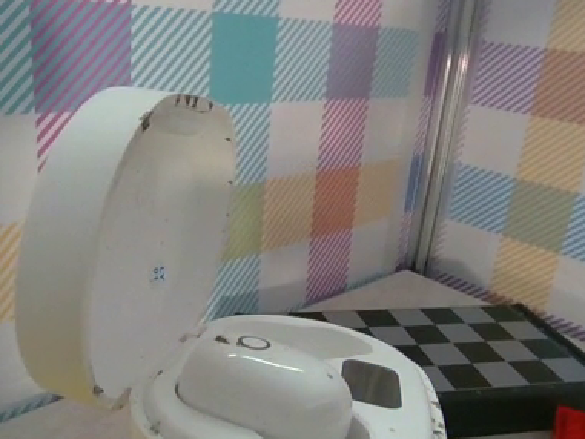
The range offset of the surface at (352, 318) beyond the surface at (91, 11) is 0.17m.
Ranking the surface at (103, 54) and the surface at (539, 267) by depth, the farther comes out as the surface at (539, 267).
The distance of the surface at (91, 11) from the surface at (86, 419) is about 0.35m.
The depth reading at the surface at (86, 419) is 0.51m.
